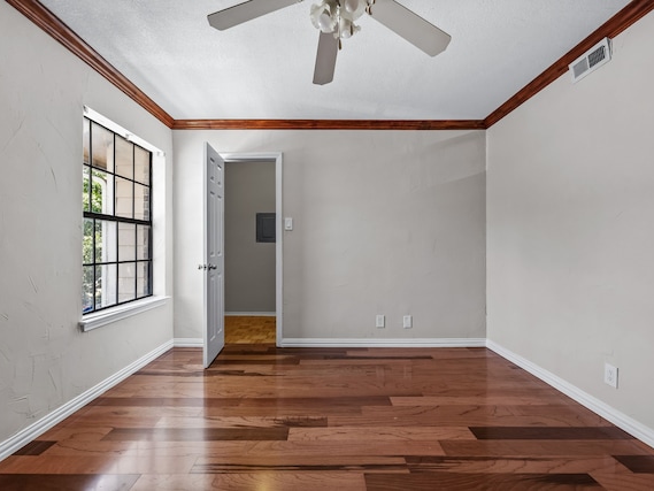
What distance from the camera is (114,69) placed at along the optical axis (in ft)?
9.37

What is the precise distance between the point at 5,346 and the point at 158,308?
1774 millimetres

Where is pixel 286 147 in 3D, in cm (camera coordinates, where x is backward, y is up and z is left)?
(-409, 100, 41)

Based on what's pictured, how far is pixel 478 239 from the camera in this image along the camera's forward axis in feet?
13.5

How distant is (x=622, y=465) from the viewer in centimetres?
192

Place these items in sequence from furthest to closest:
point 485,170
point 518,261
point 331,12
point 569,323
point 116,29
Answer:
point 485,170, point 518,261, point 569,323, point 116,29, point 331,12

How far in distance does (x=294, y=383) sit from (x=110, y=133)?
242 centimetres

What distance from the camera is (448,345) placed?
13.4 ft

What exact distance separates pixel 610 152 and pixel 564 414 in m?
1.59

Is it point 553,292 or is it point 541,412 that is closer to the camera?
point 541,412

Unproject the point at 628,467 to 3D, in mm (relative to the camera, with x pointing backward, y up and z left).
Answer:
(-1898, -1035, -1404)

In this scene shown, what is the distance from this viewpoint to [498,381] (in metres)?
3.07

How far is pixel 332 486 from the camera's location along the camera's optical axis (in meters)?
1.72

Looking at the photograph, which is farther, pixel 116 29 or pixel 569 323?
pixel 569 323

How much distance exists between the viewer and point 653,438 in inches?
82.1

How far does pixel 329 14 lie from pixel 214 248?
8.37ft

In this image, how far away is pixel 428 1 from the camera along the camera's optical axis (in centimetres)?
209

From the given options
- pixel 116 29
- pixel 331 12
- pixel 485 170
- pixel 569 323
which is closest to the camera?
pixel 331 12

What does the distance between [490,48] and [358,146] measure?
5.50 feet

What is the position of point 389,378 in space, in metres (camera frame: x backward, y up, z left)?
(-3.12, -1.03, -0.48)

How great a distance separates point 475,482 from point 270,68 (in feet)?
9.03

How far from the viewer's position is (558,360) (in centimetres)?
292
